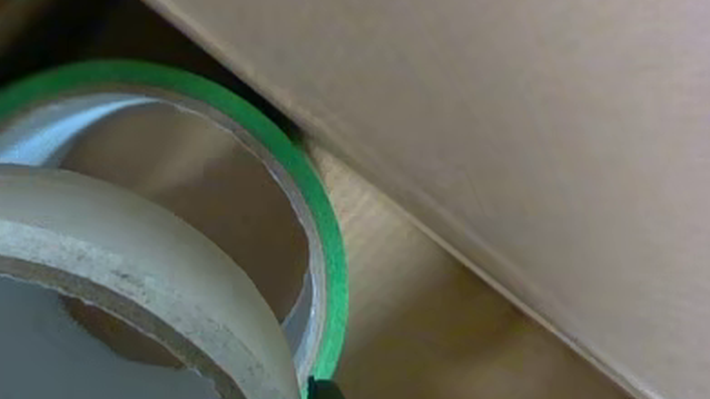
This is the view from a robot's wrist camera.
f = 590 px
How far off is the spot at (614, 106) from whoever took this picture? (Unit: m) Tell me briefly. 0.081m, roughly.
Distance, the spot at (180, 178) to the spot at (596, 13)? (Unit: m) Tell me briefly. 0.111m
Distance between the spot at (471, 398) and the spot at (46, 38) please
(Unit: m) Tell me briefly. Roughly 0.155m.
